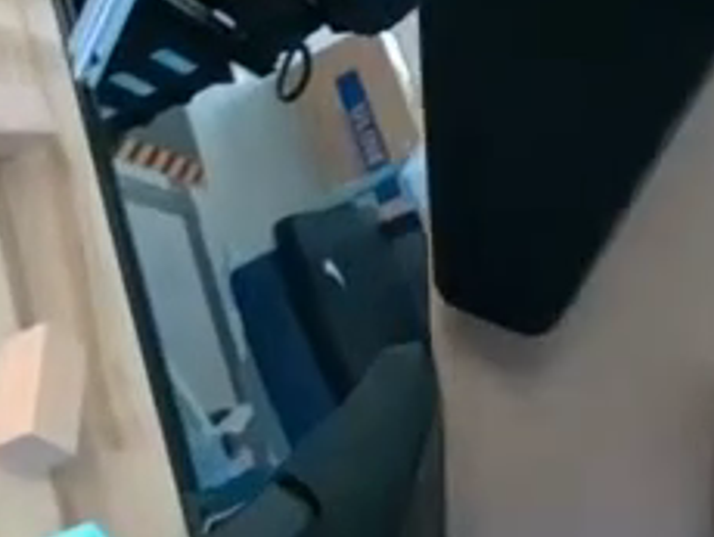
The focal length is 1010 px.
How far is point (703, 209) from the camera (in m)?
0.104
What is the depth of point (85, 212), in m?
0.588
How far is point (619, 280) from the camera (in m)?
0.103
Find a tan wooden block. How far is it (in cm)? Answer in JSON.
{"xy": [35, 392], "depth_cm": 45.5}
